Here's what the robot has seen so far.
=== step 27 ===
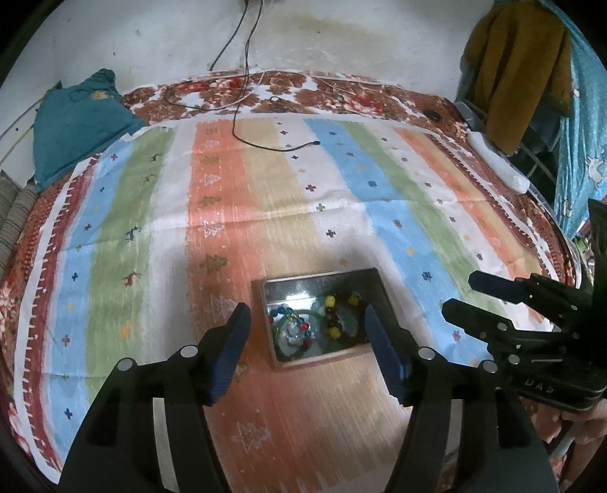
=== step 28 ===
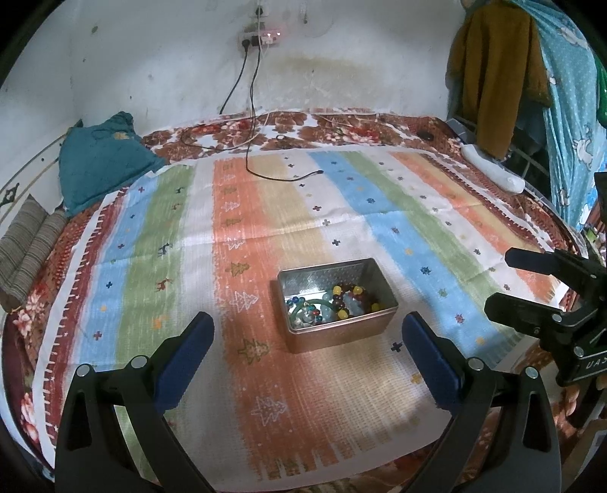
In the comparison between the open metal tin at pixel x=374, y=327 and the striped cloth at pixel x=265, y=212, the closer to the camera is the open metal tin.
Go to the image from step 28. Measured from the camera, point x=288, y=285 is 32 cm away.
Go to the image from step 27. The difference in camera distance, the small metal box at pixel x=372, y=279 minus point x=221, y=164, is -16 cm.
